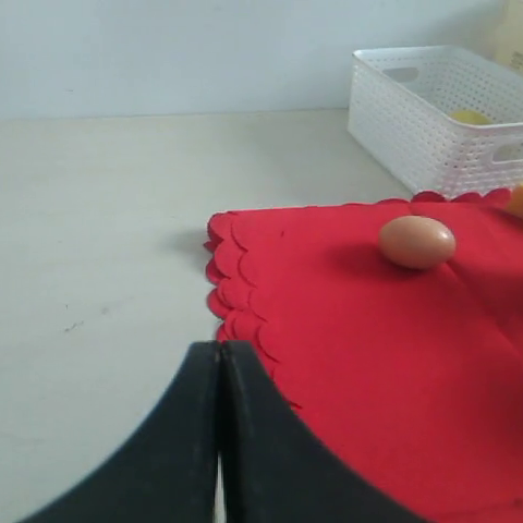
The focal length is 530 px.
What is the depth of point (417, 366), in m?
0.349
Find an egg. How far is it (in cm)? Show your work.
Position in the image: (415, 242)
Edge pixels: (416, 216), (416, 268)
Apparent size = 268 - 216 = 52 px
Actual size: about 4.1 cm
Distance = focal length * actual size / apparent size = 530 * 4.1 / 52 = 41.8 cm
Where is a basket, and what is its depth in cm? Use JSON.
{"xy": [496, 151], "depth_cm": 47.7}
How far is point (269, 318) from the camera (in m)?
0.376
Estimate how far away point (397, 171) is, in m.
0.555
